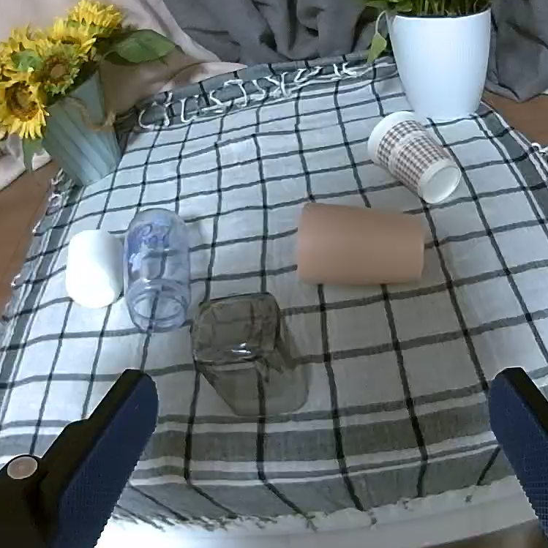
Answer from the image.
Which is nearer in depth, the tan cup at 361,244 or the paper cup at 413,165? The tan cup
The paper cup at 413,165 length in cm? 11.0 cm
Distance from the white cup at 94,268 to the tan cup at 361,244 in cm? 27.3 cm
